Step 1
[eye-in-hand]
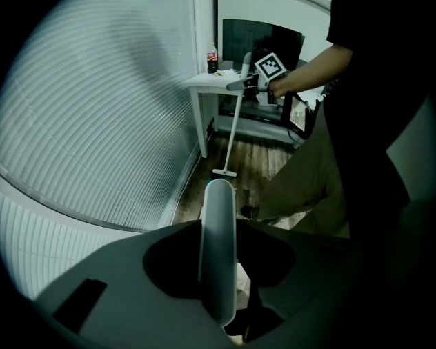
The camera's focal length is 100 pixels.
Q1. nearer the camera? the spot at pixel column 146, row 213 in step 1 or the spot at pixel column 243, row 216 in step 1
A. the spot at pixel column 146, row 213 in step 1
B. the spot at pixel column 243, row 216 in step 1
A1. A

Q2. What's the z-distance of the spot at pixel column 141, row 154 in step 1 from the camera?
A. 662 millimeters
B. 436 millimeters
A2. B

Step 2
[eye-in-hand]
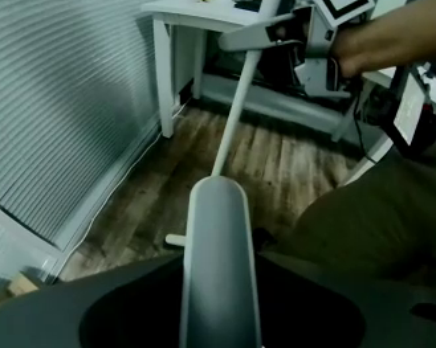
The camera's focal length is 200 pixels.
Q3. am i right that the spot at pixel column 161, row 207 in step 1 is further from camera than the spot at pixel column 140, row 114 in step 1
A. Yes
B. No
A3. A

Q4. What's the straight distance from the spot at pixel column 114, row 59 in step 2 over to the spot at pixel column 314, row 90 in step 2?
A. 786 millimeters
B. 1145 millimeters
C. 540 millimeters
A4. A

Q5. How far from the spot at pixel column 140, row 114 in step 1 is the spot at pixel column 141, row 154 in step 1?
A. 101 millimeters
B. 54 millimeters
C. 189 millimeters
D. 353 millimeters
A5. C

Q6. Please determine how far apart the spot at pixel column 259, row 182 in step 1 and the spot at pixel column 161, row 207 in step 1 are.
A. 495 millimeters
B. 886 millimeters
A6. B

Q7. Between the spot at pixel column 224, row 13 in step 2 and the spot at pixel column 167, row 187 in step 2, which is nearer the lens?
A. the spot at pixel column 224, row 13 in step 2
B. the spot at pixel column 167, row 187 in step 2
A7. A

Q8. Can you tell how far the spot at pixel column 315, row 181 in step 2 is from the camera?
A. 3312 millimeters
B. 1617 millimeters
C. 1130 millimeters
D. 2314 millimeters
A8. C

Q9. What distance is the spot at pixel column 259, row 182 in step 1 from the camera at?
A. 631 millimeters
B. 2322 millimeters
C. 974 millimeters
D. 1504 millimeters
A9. C

